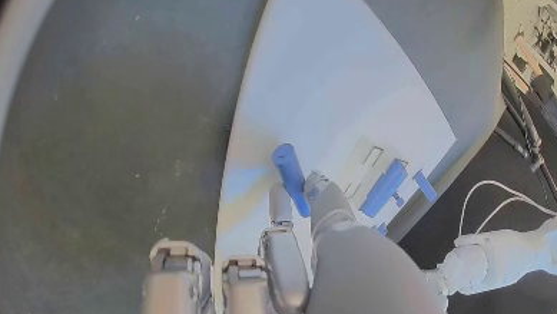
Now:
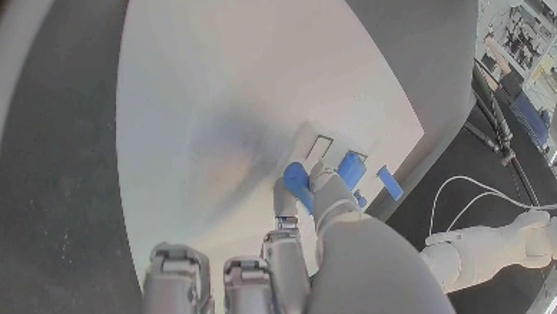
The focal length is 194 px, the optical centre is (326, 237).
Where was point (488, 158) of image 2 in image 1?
[518, 163]
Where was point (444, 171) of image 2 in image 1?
[475, 175]
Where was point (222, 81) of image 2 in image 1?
[312, 104]
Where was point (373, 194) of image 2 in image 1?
[408, 195]
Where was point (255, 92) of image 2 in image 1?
[333, 113]
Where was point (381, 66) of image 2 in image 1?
[422, 89]
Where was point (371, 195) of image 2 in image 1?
[407, 196]
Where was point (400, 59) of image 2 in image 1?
[436, 81]
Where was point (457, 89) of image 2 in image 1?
[486, 99]
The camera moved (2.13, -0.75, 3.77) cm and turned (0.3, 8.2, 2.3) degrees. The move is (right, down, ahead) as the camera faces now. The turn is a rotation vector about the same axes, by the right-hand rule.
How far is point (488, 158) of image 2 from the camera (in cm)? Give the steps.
In image 1: (518, 163)
Lens distortion: too large to triangulate
Depth by eye ~ 55.2 cm
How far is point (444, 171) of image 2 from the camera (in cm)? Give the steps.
In image 1: (475, 175)
Lens distortion: too large to triangulate
Depth by eye ~ 65.7 cm
